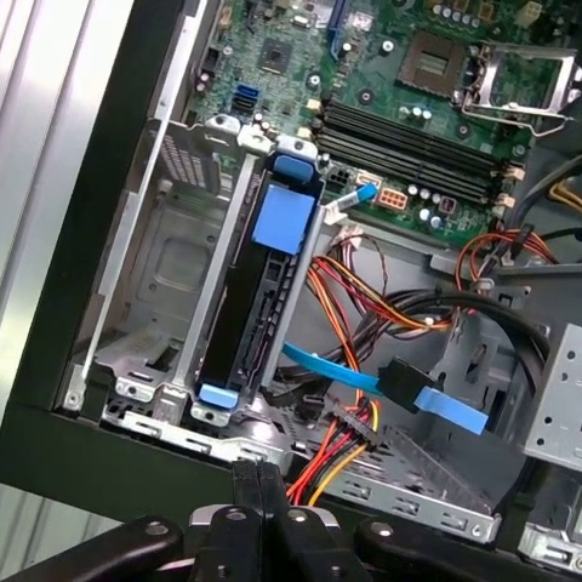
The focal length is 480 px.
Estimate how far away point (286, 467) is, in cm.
20.3
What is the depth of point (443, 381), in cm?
31.3
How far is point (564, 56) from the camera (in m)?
0.326
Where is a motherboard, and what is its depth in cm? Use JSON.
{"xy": [375, 79], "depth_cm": 34.7}
